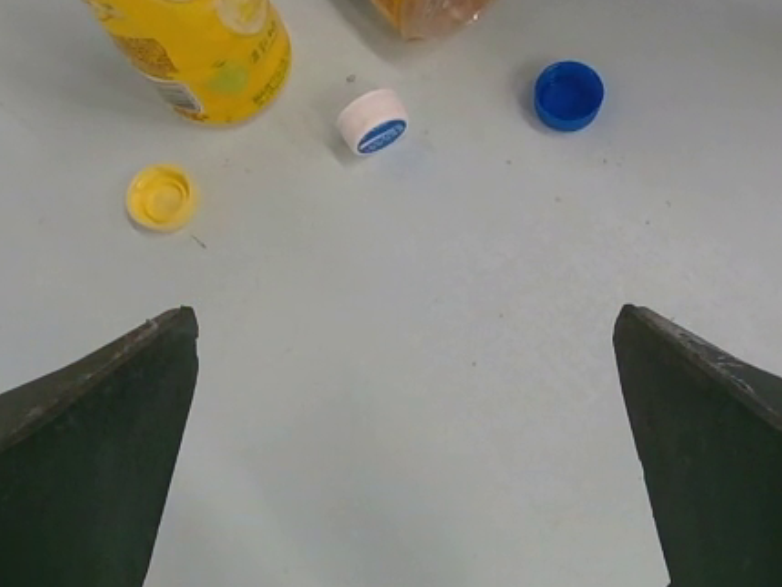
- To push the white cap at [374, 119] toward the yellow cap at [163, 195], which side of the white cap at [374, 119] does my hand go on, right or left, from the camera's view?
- Right.
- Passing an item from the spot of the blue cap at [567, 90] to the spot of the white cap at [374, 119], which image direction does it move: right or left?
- Left.
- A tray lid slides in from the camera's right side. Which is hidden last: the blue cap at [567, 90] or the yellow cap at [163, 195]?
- The yellow cap.
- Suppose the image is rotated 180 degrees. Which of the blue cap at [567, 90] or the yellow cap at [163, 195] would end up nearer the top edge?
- The yellow cap.
